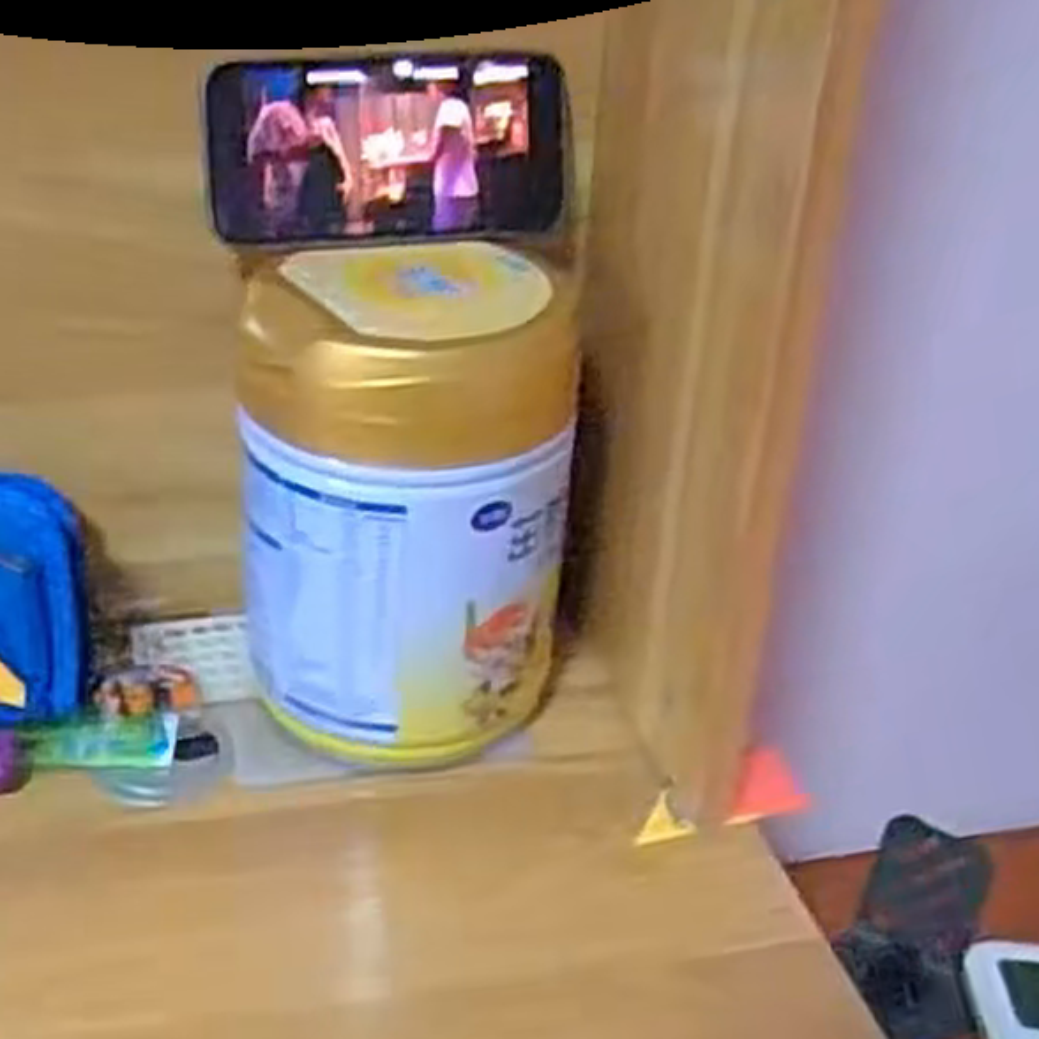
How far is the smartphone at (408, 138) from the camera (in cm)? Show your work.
Edges: (204, 156), (570, 140)
True size across the line of sight ≈ 14.5 cm
Size in the image = sqrt((570 - 204)^2 + (156 - 140)^2) = 366 px
Focal length ≈ 1400 px
Distance = focal length * true size / size in the image = 1400 * 14.5 / 366 = 55.5 cm
